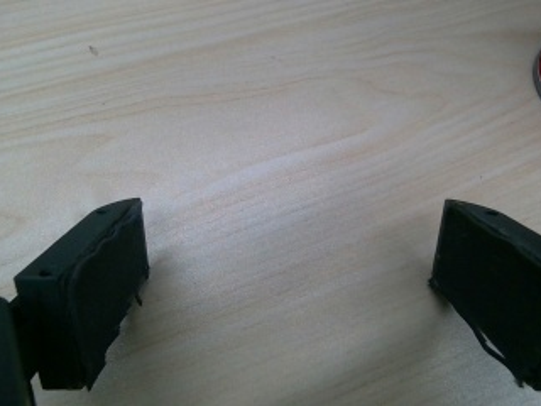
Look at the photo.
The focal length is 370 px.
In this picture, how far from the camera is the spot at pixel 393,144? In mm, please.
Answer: It's roughly 128 millimetres from the lens.
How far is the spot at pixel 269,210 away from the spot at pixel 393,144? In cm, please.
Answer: Estimated: 5.0 centimetres.
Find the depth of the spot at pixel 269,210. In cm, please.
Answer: 11.4 centimetres, roughly.
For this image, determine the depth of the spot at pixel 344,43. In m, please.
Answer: Looks like 0.151 metres.
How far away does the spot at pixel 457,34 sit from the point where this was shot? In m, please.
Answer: The depth is 0.156 metres.
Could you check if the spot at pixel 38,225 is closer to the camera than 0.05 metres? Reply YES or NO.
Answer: NO.
